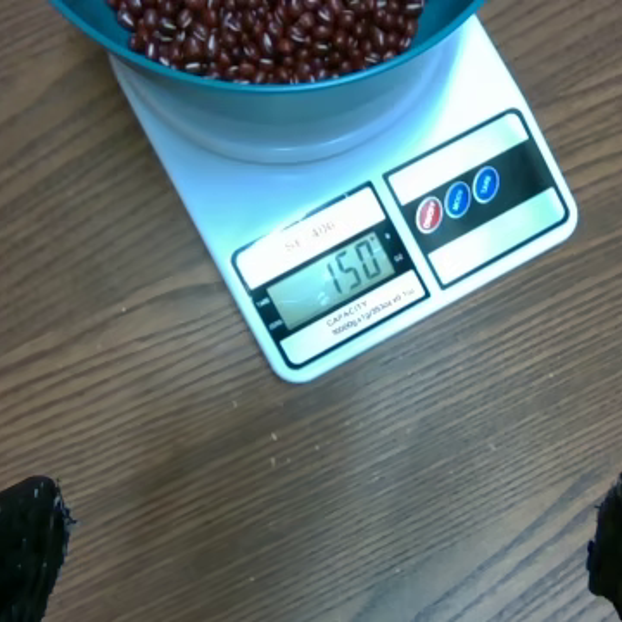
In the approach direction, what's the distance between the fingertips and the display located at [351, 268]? 15.1 centimetres
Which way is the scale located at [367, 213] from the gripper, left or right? right
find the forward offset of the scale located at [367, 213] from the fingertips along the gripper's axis 16.1 centimetres
